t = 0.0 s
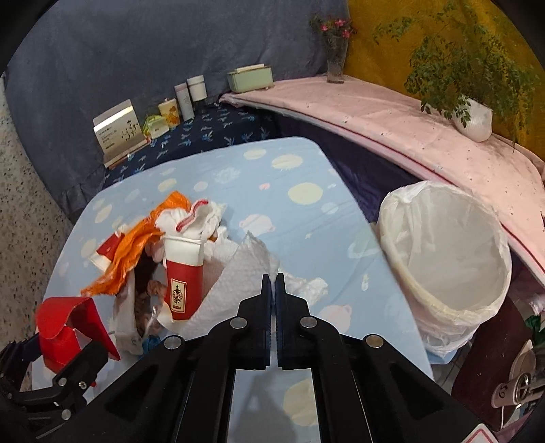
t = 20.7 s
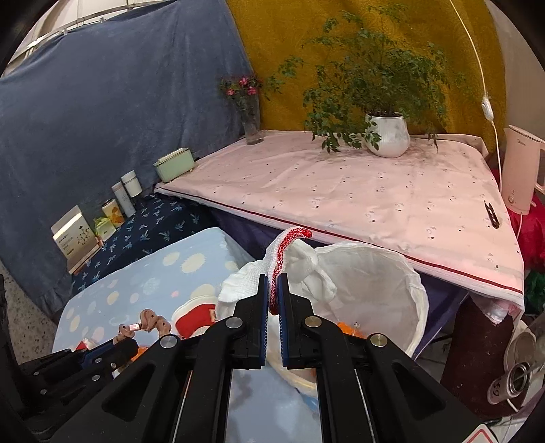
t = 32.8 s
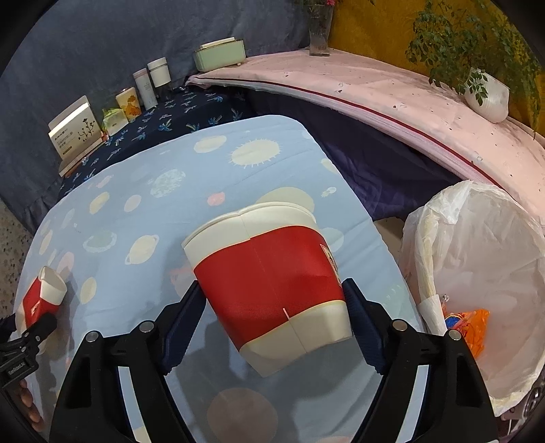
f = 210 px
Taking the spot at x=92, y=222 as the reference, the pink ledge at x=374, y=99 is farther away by 38 millimeters.
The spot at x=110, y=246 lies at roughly 189 millimeters from the camera.
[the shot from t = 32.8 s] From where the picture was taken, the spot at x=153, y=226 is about 198 millimeters away.
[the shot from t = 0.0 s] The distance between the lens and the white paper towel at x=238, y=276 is 139 millimeters.
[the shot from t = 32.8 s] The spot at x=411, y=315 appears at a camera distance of 117 millimeters.
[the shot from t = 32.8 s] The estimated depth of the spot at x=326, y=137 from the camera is 551 millimeters.
